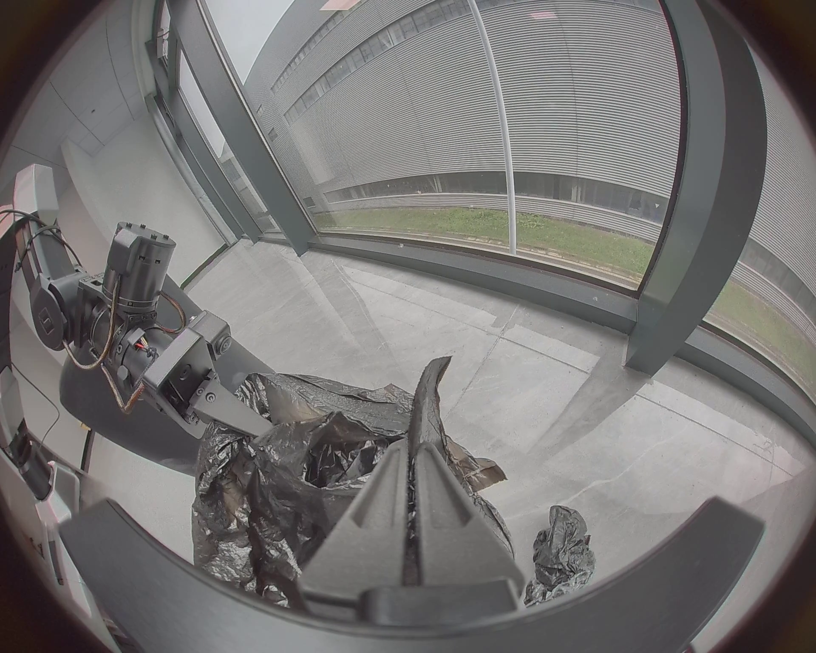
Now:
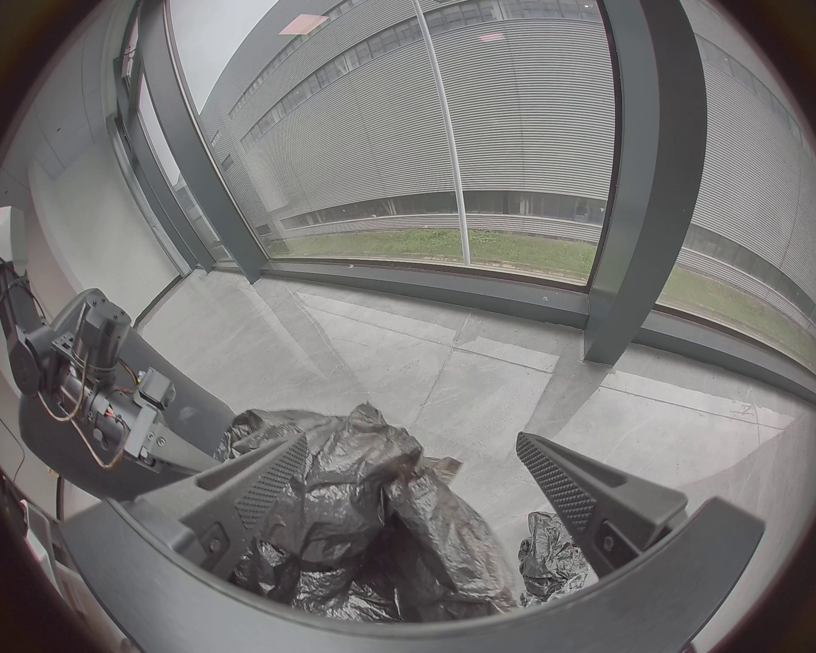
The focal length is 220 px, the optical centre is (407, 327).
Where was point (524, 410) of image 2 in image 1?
[561, 407]
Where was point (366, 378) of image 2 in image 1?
[412, 357]
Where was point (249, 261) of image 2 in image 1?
[297, 233]
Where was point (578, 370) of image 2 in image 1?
[617, 375]
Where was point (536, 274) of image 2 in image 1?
[588, 272]
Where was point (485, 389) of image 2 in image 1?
[527, 382]
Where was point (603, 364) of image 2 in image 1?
[643, 373]
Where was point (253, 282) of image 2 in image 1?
[300, 254]
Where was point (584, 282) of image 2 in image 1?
[635, 286]
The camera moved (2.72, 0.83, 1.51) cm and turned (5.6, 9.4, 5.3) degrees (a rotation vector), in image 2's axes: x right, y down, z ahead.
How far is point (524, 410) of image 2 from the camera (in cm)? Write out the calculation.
Same point in image 1: (561, 407)
Lens distortion: too large to triangulate
Depth ≈ 33.3 cm
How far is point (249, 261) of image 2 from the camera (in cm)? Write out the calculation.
Same point in image 1: (297, 233)
Lens distortion: too large to triangulate
Depth ≈ 99.9 cm
